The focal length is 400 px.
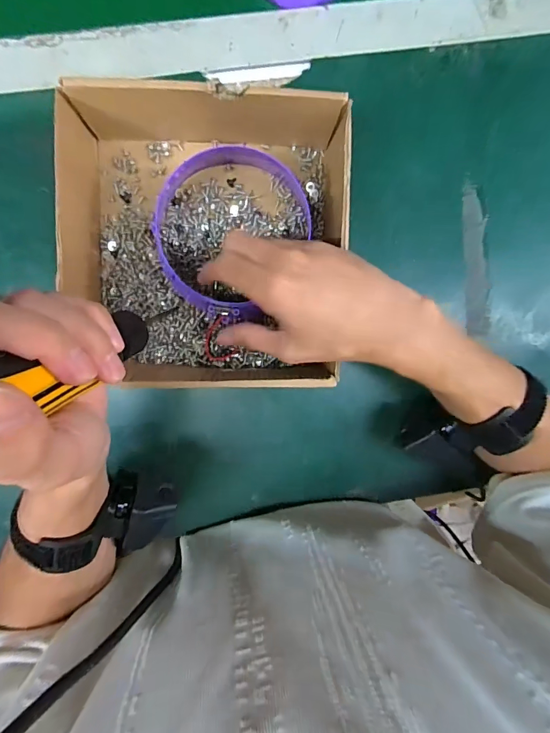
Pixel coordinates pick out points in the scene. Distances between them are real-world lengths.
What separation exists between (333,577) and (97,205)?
13.20 inches

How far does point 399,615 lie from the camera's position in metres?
0.235

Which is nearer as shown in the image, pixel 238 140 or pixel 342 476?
pixel 238 140

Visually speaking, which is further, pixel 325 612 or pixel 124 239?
pixel 124 239

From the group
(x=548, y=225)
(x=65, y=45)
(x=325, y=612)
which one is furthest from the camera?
(x=548, y=225)

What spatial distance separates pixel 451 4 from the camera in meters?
0.337

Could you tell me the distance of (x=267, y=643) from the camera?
23.3cm

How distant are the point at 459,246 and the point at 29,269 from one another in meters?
0.381

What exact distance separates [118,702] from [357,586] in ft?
0.488

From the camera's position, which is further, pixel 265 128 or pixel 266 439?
pixel 266 439

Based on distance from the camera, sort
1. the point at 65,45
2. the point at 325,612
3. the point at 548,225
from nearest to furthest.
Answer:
the point at 325,612, the point at 65,45, the point at 548,225

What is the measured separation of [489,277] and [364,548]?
0.262m

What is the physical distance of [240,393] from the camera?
0.387 metres

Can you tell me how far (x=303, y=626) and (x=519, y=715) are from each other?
0.361 ft

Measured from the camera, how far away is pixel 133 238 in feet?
1.107

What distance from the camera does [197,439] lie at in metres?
0.387

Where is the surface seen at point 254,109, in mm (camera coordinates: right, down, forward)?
(-16, -206, 321)

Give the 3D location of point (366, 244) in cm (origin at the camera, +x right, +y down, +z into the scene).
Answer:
(8.2, -10.9, 35.8)

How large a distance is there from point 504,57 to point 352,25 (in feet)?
0.443

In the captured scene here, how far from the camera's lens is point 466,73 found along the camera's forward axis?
0.348m

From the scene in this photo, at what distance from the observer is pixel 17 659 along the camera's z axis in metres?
0.258

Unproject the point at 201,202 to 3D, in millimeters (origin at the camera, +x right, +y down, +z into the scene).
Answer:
(-61, -138, 337)

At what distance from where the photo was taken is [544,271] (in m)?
0.373
